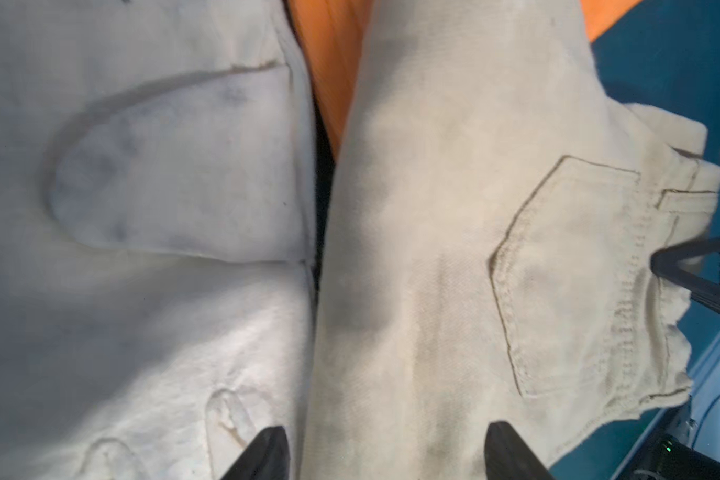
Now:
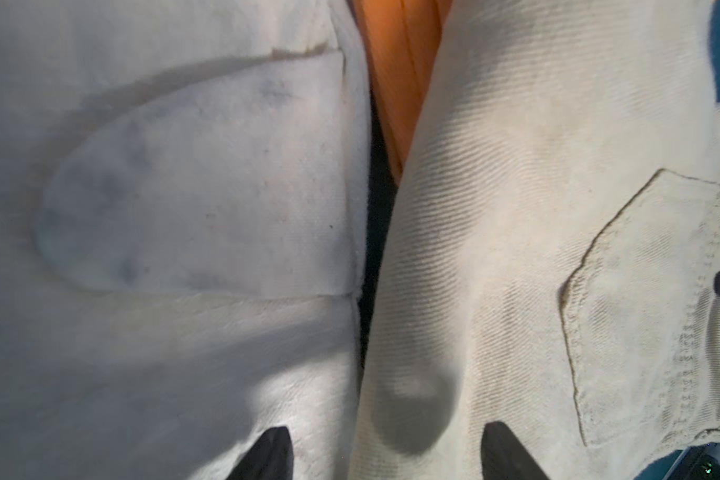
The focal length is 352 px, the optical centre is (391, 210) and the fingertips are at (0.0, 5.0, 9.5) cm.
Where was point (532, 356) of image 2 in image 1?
[463, 312]
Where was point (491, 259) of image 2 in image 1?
[418, 228]
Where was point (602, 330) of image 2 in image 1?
[531, 295]
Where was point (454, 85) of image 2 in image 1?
[367, 87]
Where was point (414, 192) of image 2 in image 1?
[347, 169]
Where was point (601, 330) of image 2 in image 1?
[530, 295]
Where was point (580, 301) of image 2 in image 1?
[508, 269]
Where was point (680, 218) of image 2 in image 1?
[597, 200]
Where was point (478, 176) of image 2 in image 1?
[391, 155]
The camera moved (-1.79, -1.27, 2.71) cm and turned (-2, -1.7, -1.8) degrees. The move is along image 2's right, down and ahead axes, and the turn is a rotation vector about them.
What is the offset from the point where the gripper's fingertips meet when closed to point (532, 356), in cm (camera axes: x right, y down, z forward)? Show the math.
Same point in image 1: (463, 312)
Lens distortion: small
Corrected for the turn = (463, 312) rotated by (2, 1.7, 1.8) degrees = (470, 302)
Disparity in x = 470 - 532 = -62 px
Pixels from centre = 470 - 391 = 79 px
Depth = (focal length * move right - pixels from centre * move ahead) / disparity = (352 * (-1.79) - 79 * 2.71) / (-62) = (-630.08 - 214.09) / (-62) = -844.17 / (-62) = 13.6 cm
Right of the camera: about 5.5 cm
Down from the camera: about 5.3 cm
From the fingertips = (right, down, depth) - fingertips = (5.5, 5.3, 13.6) - (0.0, 5.0, 9.5) = (5.5, 0.3, 4.1) cm
Would closing now pinch that exact spot? no
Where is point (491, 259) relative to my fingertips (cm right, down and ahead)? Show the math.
Same point in image 1: (418, 228)
Lens distortion: small
Corrected for the turn = (418, 228) rotated by (2, 1.7, 1.8) degrees = (428, 217)
Disparity in x = 428 - 491 = -63 px
Pixels from centre = 428 - 391 = 37 px
Depth = (focal length * move right - pixels from centre * move ahead) / disparity = (352 * (-1.79) - 37 * 2.71) / (-63) = (-630.08 - 100.27) / (-63) = -730.35 / (-63) = 11.6 cm
Right of the camera = (x - centre x) * depth / focal length = (491 - 391) * 11.6 / 352 = 3.3 cm
Down from the camera = (y - centre y) * depth / focal length = (259 - 210) * 11.6 / 352 = 1.6 cm
From the fingertips = (right, down, depth) - fingertips = (3.3, 1.6, 11.6) - (0.0, 5.0, 9.5) = (3.3, -3.4, 2.1) cm
Would closing now pinch that exact spot? no
